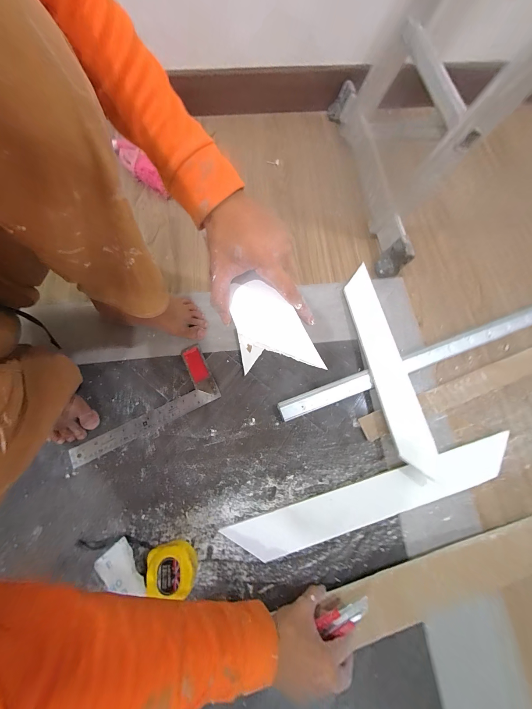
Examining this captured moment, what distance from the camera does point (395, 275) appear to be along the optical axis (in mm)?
641

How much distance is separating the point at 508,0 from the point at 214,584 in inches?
57.65

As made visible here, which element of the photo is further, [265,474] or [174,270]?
[174,270]

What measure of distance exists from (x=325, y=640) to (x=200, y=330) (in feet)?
1.806

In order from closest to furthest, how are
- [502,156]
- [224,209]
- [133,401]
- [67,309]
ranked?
[224,209] → [133,401] → [67,309] → [502,156]

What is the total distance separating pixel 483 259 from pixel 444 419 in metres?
0.480

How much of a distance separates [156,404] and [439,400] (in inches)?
23.63

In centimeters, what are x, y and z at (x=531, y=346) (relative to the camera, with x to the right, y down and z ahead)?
(62.9, -1.9, 58.8)

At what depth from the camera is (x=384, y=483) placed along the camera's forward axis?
1.600 ft

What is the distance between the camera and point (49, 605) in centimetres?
24.6

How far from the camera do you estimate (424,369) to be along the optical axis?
1.777 ft

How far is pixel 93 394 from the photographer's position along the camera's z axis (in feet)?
1.712

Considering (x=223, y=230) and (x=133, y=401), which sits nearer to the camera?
(x=223, y=230)

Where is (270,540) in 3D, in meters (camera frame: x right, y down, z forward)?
(0.007, 0.332, 0.444)

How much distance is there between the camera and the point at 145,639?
0.902ft

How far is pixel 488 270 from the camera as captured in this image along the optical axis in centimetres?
67.1

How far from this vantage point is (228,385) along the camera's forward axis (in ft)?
1.761

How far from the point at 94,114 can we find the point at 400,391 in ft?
1.906

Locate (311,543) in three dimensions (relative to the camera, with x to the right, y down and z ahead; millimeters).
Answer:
(82, 340, 445)

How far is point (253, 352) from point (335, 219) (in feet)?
1.570

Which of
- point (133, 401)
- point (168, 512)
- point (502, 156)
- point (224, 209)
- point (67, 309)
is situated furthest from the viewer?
point (502, 156)

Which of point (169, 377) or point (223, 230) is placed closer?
point (223, 230)

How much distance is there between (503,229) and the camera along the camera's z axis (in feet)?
2.356
